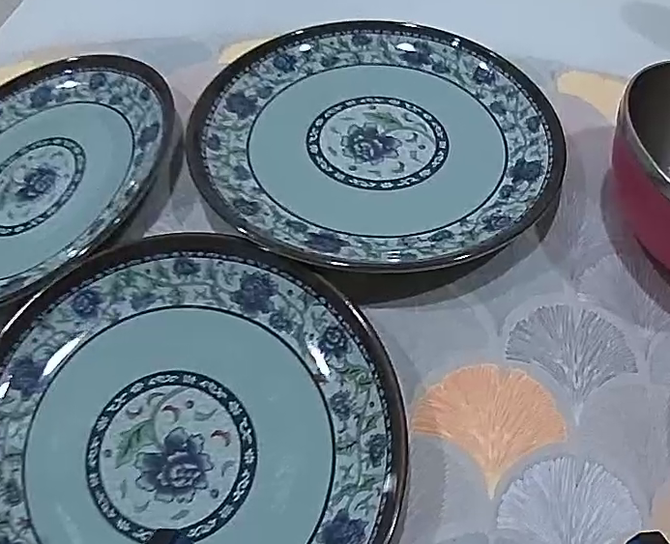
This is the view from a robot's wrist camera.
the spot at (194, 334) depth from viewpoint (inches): 9
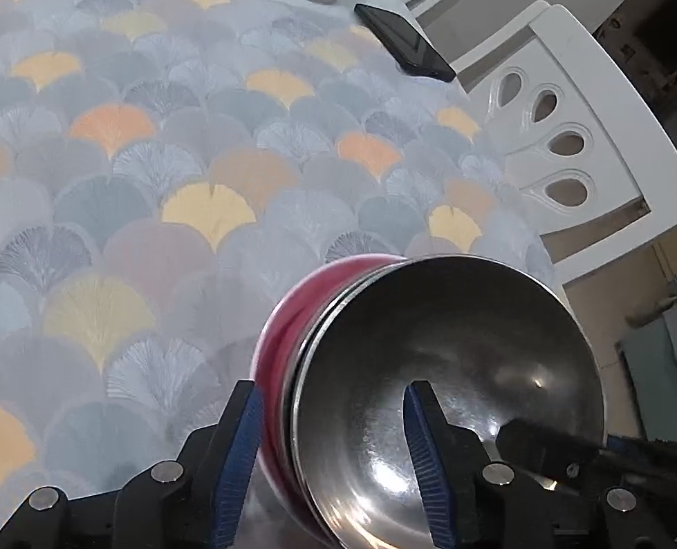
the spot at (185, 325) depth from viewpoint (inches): 8
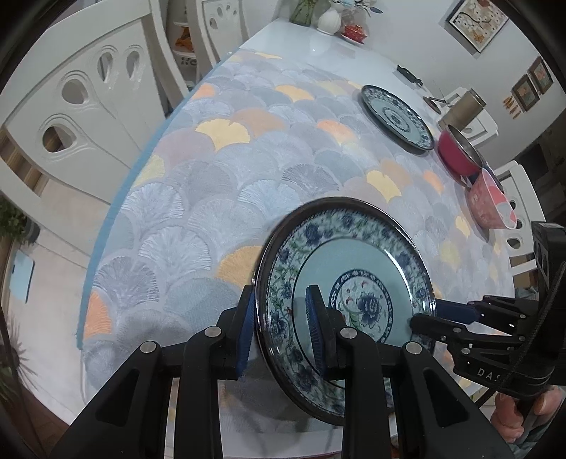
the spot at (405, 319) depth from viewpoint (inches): 6
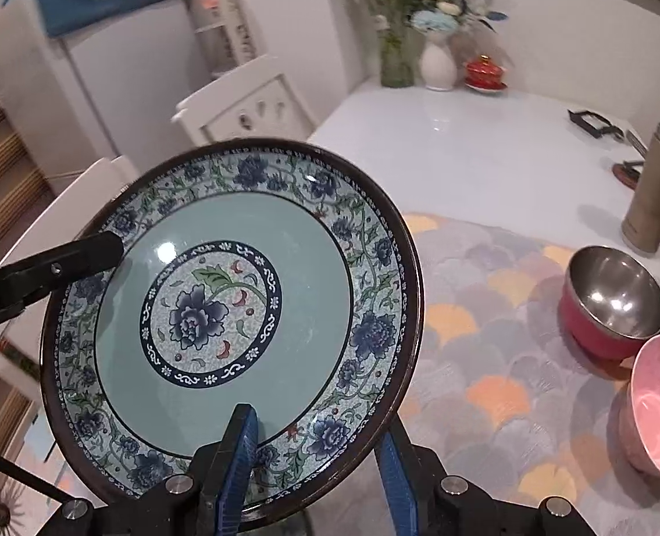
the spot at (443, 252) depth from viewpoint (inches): 16
